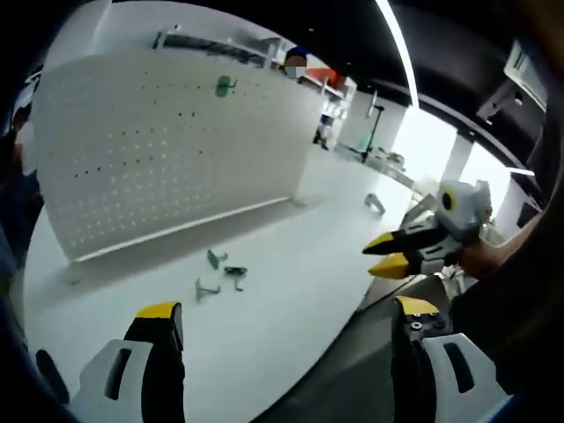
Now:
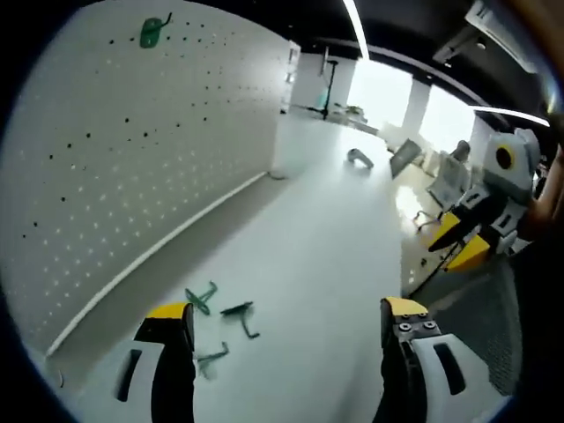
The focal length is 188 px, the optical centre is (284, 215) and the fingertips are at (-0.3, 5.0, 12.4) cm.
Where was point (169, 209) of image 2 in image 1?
[204, 203]
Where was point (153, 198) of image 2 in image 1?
[194, 193]
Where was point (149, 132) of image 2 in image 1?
[208, 149]
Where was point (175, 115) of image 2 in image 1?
[229, 142]
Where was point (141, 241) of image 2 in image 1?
[177, 218]
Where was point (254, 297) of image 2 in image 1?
[249, 267]
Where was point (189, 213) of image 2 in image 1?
[218, 211]
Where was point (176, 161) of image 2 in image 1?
[220, 173]
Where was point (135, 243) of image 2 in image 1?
[173, 218]
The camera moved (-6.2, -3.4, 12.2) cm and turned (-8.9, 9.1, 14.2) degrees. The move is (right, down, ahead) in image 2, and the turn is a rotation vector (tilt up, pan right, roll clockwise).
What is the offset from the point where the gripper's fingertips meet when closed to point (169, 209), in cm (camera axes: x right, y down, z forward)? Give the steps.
Match in image 1: (204, 203)
Lens distortion: too large to triangulate
Depth ≈ 25.7 cm
Right of the camera ≈ -18.2 cm
Down from the camera ≈ -1.0 cm
Offset = (right, down, depth) - fingertips = (-18.2, -1.0, 25.7) - (-0.3, 5.0, 12.4) = (-17.9, -6.0, 13.3) cm
Is that point where the fingertips would close? no
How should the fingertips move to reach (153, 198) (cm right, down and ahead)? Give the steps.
Match in image 1: (194, 193)
Lens distortion: too large to triangulate
Depth ≈ 22.0 cm
Right of the camera ≈ -18.7 cm
Down from the camera ≈ -2.4 cm
Offset = (right, down, depth) - fingertips = (-18.7, -2.4, 22.0) - (-0.3, 5.0, 12.4) = (-18.4, -7.4, 9.6) cm
Is that point where the fingertips would close? no
